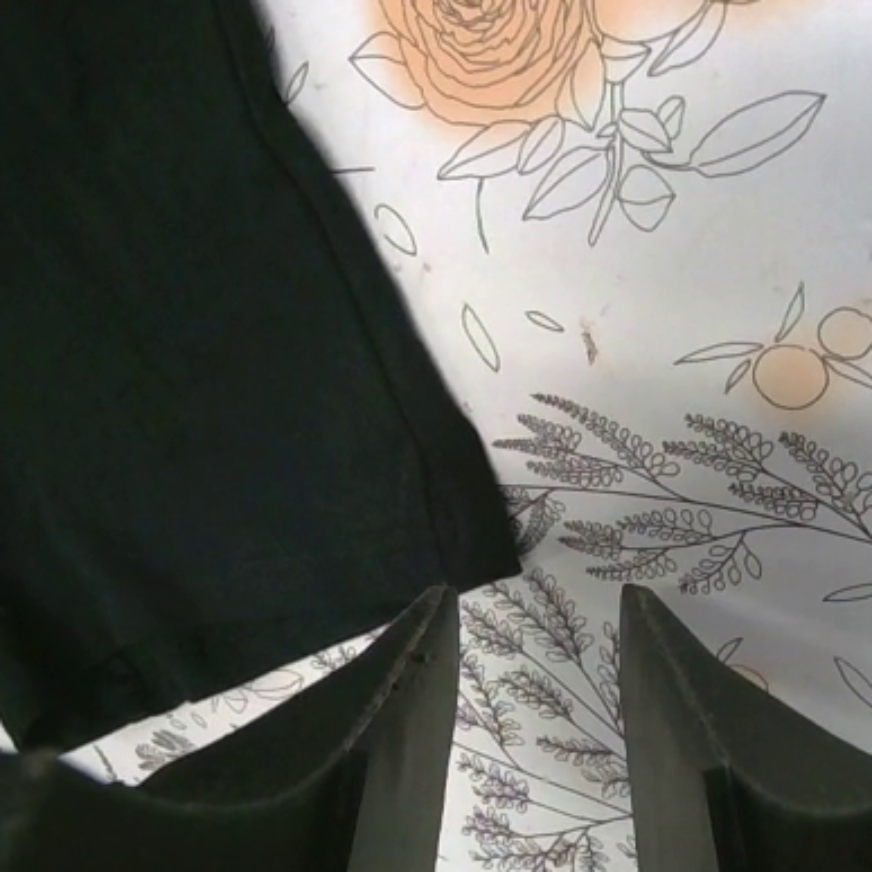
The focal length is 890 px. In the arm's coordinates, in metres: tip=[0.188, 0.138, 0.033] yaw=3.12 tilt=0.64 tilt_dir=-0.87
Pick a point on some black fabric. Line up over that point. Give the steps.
Black fabric: at (152, 449)
Spot straight below the gripper: (592, 550)
Gap right in the image ≈ -0.107 m
Gap up in the image ≈ 0.006 m
Image right, in the arm's axes = (cos(yaw), sin(yaw)) = (cos(3.12), sin(3.12)) = (-1.000, 0.022)
Image up, in the arm's axes = (-sin(yaw), cos(yaw)) = (-0.022, -1.000)
Move = gap right * image right + gap up * image up = -0.107 * (-1.000, 0.022) + 0.006 * (-0.022, -1.000) = (0.107, -0.008) m
Target = tip + move = (0.188, 0.138) + (0.107, -0.008) = (0.295, 0.130) m
Distance to move = sqrt(0.107^2 + (-0.008)^2) = 0.107 m
Lined up before the move (within 0.02 m)? 0.107 >= 0.02, so no
